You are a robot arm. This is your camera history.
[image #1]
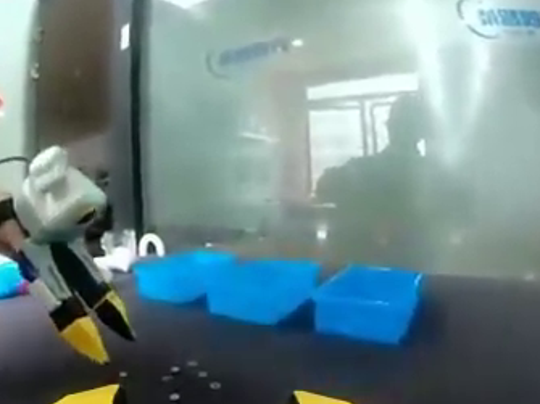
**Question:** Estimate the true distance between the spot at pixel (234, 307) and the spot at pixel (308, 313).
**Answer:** Straight line: 0.106m.

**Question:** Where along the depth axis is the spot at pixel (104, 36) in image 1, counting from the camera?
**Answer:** Its depth is about 1.187m.

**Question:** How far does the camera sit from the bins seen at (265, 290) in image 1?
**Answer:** The camera is 0.421m from the bins seen at (265, 290) in image 1.

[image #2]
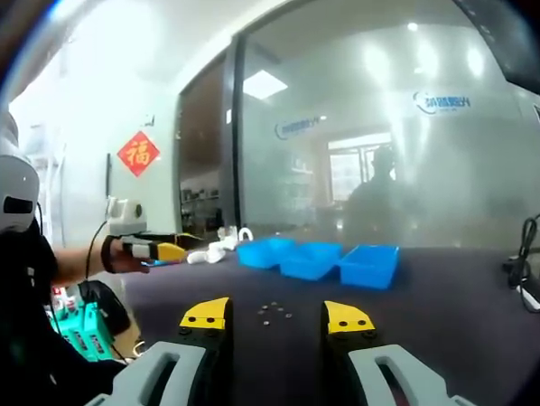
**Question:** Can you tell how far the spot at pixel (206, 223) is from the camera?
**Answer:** I'd estimate 1.524m.

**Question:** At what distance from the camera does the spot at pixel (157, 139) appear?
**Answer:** That's 1.571m.

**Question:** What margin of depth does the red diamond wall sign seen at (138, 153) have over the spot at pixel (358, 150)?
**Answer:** Just about 0.799m.

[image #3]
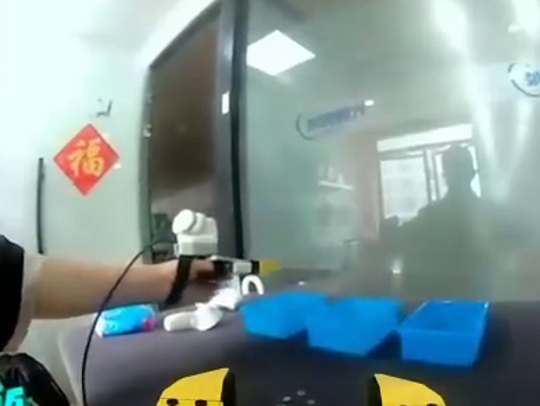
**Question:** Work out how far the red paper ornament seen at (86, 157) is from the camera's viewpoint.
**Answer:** It's about 1.562m away.

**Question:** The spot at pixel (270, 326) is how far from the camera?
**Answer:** I'd estimate 0.520m.

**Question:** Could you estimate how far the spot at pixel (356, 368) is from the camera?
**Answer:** It's 0.347m away.

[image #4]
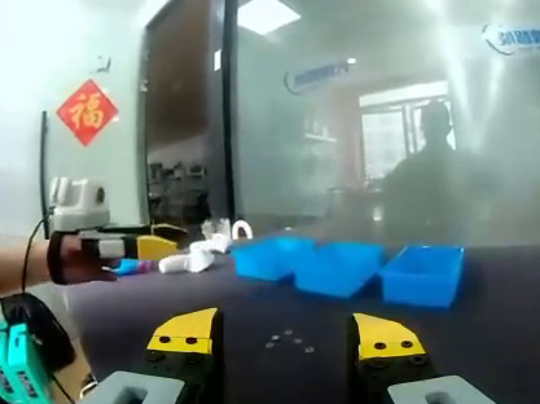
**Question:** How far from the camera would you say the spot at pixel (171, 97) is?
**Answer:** Close to 1.488m.

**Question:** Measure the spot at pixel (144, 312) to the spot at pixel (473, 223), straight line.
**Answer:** My estimate is 0.728m.

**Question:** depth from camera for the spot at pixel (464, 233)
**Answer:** Approximately 0.558m.

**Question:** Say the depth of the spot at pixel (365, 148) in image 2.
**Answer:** Roughly 0.630m from the viewpoint.

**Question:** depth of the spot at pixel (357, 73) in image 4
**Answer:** Somewhere near 0.695m.

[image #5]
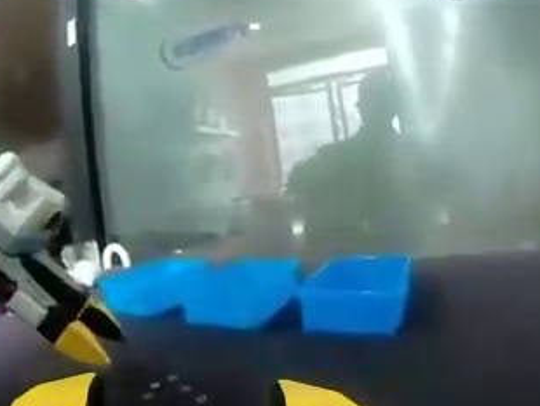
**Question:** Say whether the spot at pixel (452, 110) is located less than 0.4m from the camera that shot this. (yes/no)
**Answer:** No.

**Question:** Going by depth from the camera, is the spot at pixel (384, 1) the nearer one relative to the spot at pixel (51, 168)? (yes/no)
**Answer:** Yes.

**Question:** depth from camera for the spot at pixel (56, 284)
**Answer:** It's roughly 0.295m from the lens.

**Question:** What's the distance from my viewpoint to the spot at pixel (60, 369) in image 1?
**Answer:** Somewhere near 0.272m.

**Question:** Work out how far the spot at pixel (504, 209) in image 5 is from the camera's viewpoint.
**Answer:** I'd say 0.590m.

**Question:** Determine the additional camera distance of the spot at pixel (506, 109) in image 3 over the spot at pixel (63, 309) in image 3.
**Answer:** Just about 0.189m.

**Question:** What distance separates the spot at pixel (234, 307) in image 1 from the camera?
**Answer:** Roughly 0.445m.

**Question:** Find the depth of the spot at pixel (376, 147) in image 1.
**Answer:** It's 0.681m away.

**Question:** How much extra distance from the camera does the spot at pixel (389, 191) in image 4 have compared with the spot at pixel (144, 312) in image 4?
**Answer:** It's 0.291m deeper.

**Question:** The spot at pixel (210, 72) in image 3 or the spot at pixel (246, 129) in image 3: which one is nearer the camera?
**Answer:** Going with the spot at pixel (246, 129) in image 3.

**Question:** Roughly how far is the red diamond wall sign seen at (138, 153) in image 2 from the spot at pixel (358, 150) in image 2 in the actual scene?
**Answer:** The distance is about 1.776m.

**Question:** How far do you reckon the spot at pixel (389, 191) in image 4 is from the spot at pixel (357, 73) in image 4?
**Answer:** approx 0.348m

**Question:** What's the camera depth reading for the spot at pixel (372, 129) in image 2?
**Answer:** Around 0.603m.

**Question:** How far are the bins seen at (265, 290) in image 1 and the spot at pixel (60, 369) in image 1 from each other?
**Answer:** ~0.262m

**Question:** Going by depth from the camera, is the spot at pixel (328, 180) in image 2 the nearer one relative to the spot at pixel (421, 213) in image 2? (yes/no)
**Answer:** No.

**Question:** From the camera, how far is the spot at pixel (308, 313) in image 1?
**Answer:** The depth is 0.465m.

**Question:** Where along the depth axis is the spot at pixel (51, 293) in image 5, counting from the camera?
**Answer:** Maybe 0.292m.

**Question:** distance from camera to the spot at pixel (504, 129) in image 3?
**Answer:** Its depth is about 0.504m.

